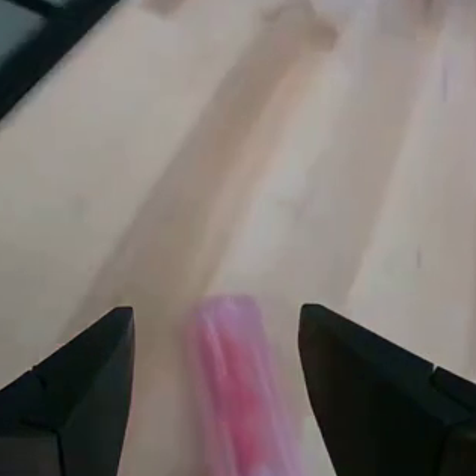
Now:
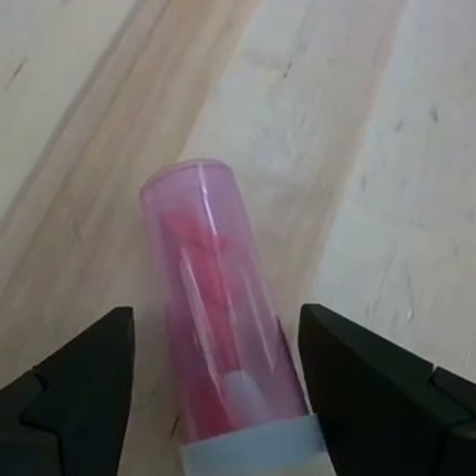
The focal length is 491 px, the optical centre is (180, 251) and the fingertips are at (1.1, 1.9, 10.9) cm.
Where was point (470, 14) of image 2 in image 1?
[448, 171]
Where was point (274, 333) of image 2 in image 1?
[290, 441]
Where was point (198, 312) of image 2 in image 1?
[226, 419]
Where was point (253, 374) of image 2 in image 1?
[271, 468]
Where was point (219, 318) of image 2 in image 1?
[248, 423]
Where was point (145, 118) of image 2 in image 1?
[185, 246]
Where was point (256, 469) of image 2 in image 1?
out of view
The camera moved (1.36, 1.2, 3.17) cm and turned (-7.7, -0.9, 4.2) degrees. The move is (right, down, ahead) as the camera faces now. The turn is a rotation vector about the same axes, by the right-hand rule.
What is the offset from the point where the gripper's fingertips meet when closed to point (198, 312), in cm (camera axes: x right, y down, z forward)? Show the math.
In image 1: (226, 419)
Lens distortion: small
Corrected for the turn = (226, 419) rotated by (7.7, 0.9, -4.2) degrees = (241, 344)
Parallax in x = 241 - 198 = 43 px
Pixels from centre = 241 - 180 = 61 px
Depth = (focal length × move right - pixels from centre × move ahead) / parallax = (491 × 1.36 - 61 × 3.17) / 43 = (667.76 - 193.37) / 43 = 474.39 / 43 = 11.0 cm
Right of the camera = (x - centre x) × depth / focal length = (198 - 180) × 11.0 / 491 = 0.4 cm
Down from the camera = (y - centre y) × depth / focal length = (312 - 251) × 11.0 / 491 = 1.4 cm
Offset = (right, down, depth) - fingertips = (0.4, 1.4, 11.0) - (1.1, 1.9, 10.9) = (-0.7, -0.5, 0.1) cm
Between the fingers? yes
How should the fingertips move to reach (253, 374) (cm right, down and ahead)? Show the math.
In image 1: (271, 468)
Lens distortion: small
Corrected for the turn = (271, 468) rotated by (7.7, 0.9, -4.2) degrees = (287, 387)
Parallax in x = 287 - 253 = 34 px
Pixels from centre = 287 - 180 = 107 px
Depth = (focal length × move right - pixels from centre × move ahead) / parallax = (491 × 1.36 - 107 × 3.17) / 34 = (667.76 - 339.19) / 34 = 328.57 / 34 = 9.7 cm
Right of the camera = (x - centre x) × depth / focal length = (253 - 180) × 9.7 / 491 = 1.4 cm
Down from the camera = (y - centre y) × depth / focal length = (374 - 251) × 9.7 / 491 = 2.4 cm
Offset = (right, down, depth) - fingertips = (1.4, 2.4, 9.7) - (1.1, 1.9, 10.9) = (0.3, 0.5, -1.2) cm
Between the fingers? yes
